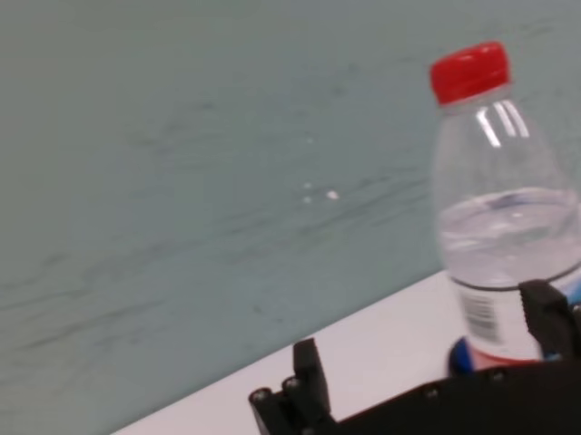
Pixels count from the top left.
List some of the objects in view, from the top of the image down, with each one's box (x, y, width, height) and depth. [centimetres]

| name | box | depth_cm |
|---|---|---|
| clear plastic bottle | [430, 42, 151, 326] | 23.6 |
| dark blue object | [448, 338, 26, 38] | 36.1 |

